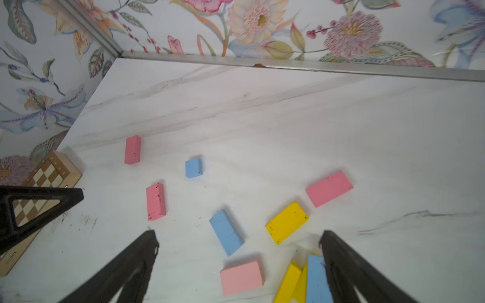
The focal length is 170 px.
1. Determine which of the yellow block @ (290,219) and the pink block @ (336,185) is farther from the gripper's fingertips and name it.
pink block
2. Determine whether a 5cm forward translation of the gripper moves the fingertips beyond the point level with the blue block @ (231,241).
nope
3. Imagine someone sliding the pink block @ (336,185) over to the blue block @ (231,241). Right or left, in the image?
left
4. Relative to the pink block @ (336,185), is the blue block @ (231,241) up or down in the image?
down
